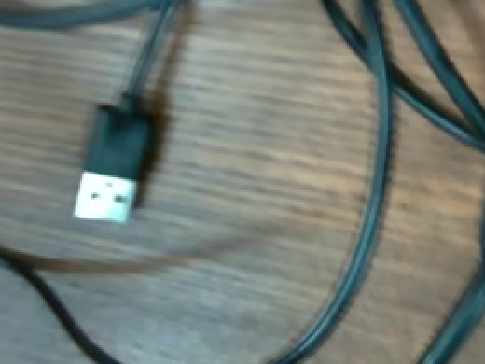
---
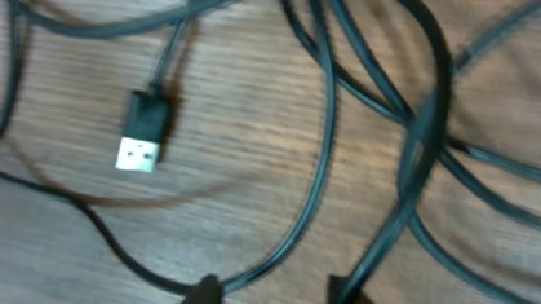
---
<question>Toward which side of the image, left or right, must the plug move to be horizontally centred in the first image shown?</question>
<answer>right</answer>
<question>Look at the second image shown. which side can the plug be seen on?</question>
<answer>left</answer>
